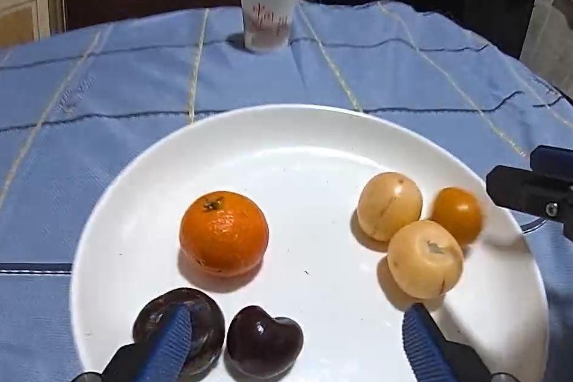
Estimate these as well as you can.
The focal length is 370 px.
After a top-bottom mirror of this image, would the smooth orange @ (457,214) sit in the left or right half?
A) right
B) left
A
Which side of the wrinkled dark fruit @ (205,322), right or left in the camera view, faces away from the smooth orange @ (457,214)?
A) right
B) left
B
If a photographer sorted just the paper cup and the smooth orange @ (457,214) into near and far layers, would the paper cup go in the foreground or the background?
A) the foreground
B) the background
B
